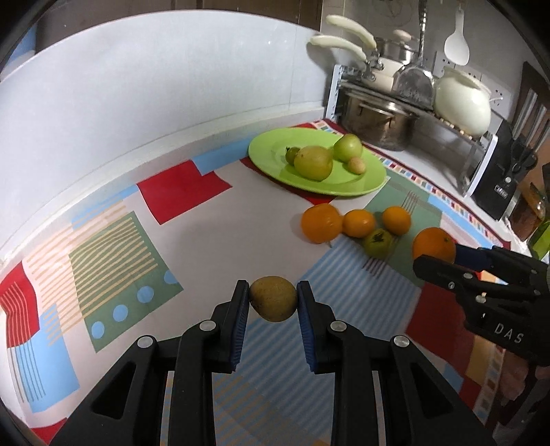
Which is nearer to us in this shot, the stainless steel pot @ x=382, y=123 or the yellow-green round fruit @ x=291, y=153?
The yellow-green round fruit.

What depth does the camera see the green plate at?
312mm.

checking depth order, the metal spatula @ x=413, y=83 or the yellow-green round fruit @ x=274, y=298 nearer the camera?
The yellow-green round fruit.

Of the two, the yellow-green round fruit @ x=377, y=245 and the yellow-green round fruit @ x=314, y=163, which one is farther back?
The yellow-green round fruit @ x=314, y=163.

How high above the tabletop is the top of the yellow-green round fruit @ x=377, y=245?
24mm.

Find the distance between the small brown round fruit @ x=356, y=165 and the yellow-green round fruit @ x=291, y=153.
100mm.

